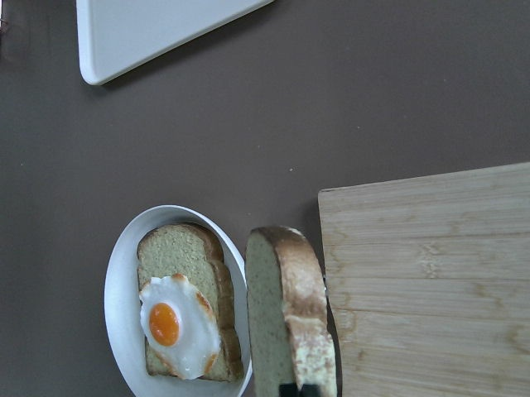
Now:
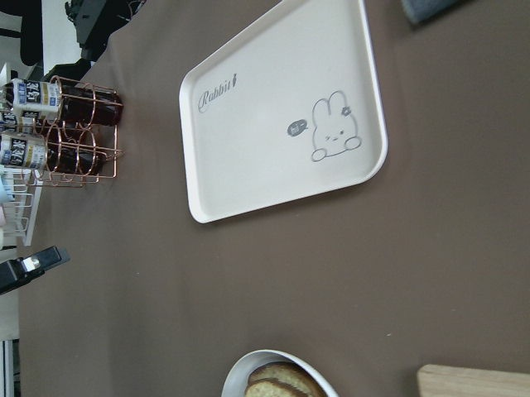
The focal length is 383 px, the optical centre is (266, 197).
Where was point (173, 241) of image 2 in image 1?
[63, 117]
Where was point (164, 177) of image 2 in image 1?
[55, 45]
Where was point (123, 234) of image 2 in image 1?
[8, 121]
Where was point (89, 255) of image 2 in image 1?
out of view
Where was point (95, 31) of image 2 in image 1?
out of view
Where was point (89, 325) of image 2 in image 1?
out of view
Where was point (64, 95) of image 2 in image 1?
out of view
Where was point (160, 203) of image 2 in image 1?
[50, 76]
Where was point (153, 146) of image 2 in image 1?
[45, 11]
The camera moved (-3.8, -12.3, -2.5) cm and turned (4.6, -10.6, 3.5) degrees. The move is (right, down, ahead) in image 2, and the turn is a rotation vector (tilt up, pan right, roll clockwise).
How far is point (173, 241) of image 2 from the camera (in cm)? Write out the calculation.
Match in image 1: (63, 117)
Lens distortion: small
Without the rotation = (63, 117) rotated by (-4.6, 10.6, -3.5) degrees = (145, 163)
Disparity in y = 163 - 241 = -78 px
Pixels from centre = 163 - 197 = -34 px
Depth = (focal length * move down - pixels from centre * move ahead) / disparity = (383 * (-12.3) - (-34) * (-2.5)) / (-78) = (-4710.9 - 85) / (-78) = -4795.9 / (-78) = 61.5 cm
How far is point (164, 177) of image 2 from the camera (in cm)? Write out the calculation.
Match in image 1: (55, 45)
Lens distortion: small
Without the rotation = (55, 45) rotated by (-4.6, 10.6, -3.5) degrees = (137, 100)
Disparity in y = 100 - 177 = -77 px
Pixels from centre = 100 - 197 = -97 px
Depth = (focal length * move down - pixels from centre * move ahead) / disparity = (383 * (-12.3) - (-97) * (-2.5)) / (-77) = (-4710.9 - 242.5) / (-77) = -4953.4 / (-77) = 64.3 cm
